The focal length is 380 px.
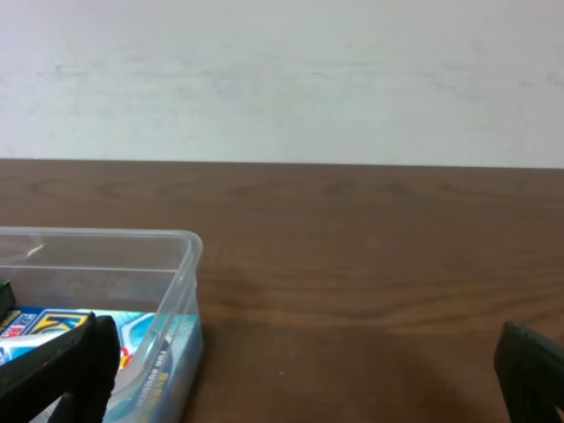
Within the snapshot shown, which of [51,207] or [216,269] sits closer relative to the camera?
[216,269]

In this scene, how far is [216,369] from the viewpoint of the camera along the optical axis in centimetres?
29.2

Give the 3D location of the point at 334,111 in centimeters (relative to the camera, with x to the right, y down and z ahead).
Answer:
(7.9, -15.0, 56.6)

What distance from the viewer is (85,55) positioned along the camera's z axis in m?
0.580

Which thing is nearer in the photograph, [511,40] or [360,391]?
[360,391]

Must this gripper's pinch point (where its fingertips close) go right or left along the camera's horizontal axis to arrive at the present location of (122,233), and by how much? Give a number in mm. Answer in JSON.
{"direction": "left", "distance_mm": 119}

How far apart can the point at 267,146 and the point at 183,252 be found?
0.362 m

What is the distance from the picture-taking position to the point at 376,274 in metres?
0.375

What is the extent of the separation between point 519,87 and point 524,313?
348mm

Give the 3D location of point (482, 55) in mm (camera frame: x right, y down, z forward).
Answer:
(273, -212, 498)

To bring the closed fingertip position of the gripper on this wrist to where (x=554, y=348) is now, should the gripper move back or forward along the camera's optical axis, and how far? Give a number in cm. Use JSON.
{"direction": "back", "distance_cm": 2.1}

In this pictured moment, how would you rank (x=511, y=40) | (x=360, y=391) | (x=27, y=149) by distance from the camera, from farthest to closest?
(x=27, y=149) > (x=511, y=40) > (x=360, y=391)

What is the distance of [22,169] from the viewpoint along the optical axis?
0.645 metres

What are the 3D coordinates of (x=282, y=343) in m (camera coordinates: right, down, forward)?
(0.001, 0.107, 0.309)

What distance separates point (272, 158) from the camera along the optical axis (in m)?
0.620

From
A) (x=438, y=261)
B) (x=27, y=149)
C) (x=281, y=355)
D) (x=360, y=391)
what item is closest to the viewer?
(x=360, y=391)

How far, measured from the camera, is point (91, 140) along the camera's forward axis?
25.59 inches

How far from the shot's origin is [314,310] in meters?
0.339

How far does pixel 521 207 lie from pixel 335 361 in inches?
13.48

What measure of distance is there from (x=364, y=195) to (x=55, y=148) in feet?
1.723

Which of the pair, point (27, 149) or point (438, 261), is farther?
point (27, 149)

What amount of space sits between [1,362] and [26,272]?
9.6cm

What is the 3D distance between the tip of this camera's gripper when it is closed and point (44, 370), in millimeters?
55

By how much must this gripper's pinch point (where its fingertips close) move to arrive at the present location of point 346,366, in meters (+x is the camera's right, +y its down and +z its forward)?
(0.043, 0.083, 0.192)

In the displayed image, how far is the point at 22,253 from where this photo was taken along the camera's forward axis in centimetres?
29.8

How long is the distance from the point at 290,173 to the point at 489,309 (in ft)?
1.129

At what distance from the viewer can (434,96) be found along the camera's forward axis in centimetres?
53.4
